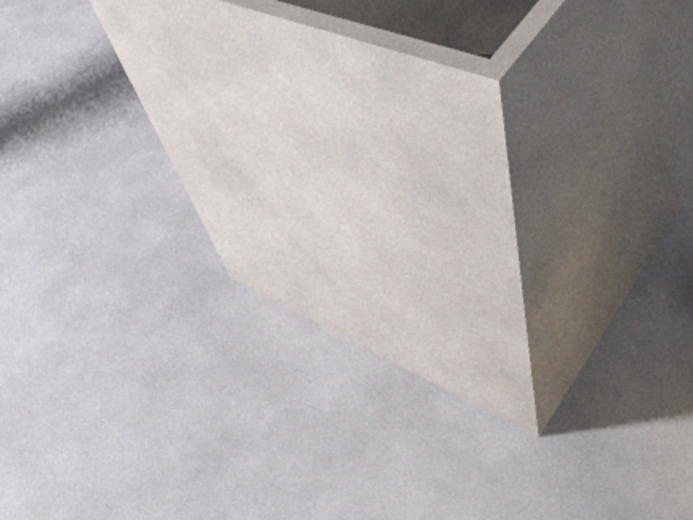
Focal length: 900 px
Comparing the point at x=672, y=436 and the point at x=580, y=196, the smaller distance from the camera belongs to the point at x=580, y=196.
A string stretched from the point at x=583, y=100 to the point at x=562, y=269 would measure 7.8 centimetres.
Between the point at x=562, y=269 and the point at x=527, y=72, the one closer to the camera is the point at x=527, y=72.
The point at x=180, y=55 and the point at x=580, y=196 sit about 16.9 centimetres from each other.
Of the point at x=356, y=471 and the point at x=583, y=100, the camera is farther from the point at x=356, y=471.
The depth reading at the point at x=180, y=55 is 36.1 centimetres.
